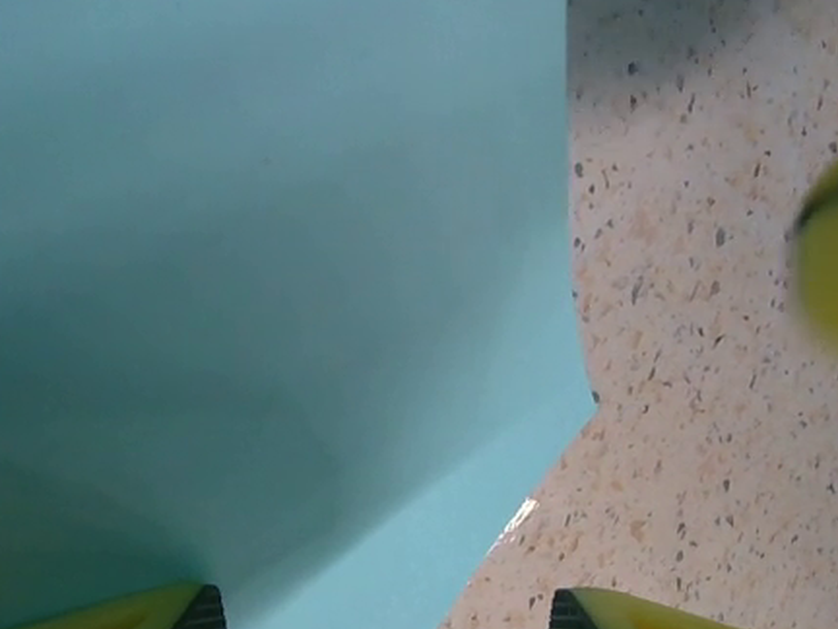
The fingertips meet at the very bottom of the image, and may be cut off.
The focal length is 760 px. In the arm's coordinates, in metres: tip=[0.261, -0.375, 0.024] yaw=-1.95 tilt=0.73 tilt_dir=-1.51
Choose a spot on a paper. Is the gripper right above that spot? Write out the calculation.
Paper: pixel (142, 228)
Going straight down, the gripper lands at: (320, 576)
Error right in the image ≈ -0.022 m
Error up in the image ≈ 0.048 m
Image right, in the arm's axes = (cos(yaw), sin(yaw)) = (cos(-1.95), sin(-1.95)) = (-0.370, -0.929)
Image up, in the arm's axes = (-sin(yaw), cos(yaw)) = (0.929, -0.370)
Move = error right × image right + error up × image up = -0.022 × (-0.370, -0.929) + 0.048 × (0.929, -0.370) = (0.053, 0.003) m
Goal = tip + move = (0.261, -0.375) + (0.053, 0.003) = (0.314, -0.372) m
Distance to move = √(0.053² + 0.003²) = 0.053 m
Lined up (within 0.02 m)? 0.053 ≥ 0.02, so no
